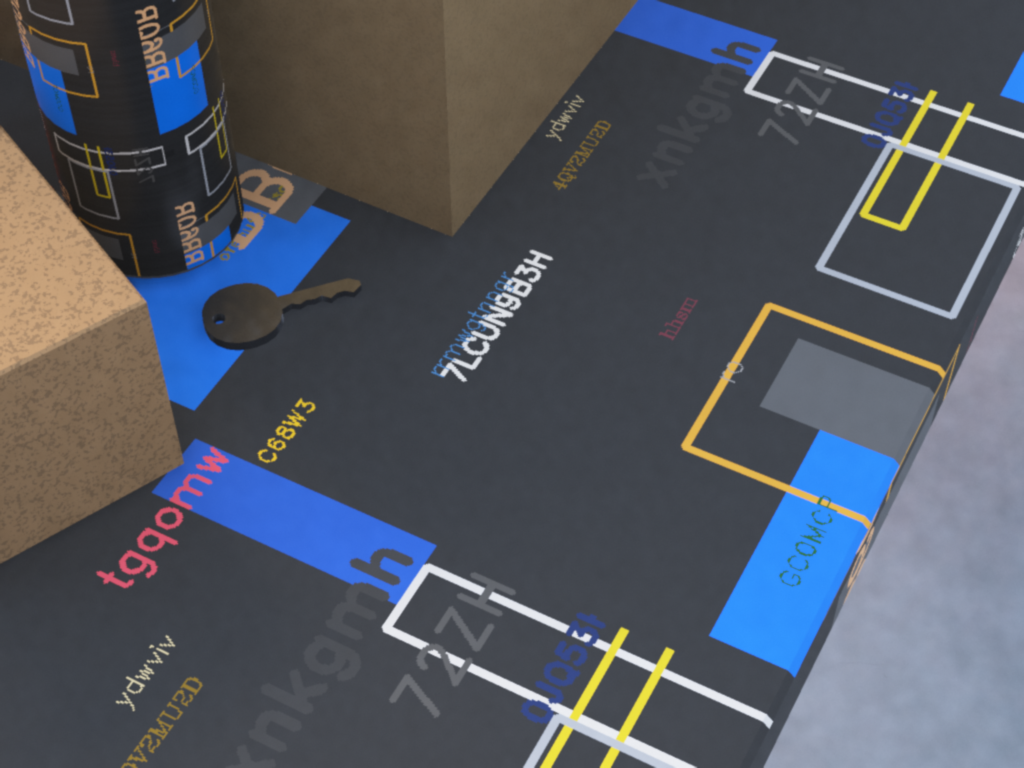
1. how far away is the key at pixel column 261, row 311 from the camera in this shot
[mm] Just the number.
545
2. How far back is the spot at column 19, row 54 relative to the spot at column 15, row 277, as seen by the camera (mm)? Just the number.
151
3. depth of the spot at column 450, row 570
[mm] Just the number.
490
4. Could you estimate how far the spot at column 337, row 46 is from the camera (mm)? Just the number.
533
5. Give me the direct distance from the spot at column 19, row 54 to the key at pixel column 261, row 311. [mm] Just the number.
146
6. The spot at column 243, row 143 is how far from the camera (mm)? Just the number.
588
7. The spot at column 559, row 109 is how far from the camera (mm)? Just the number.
606
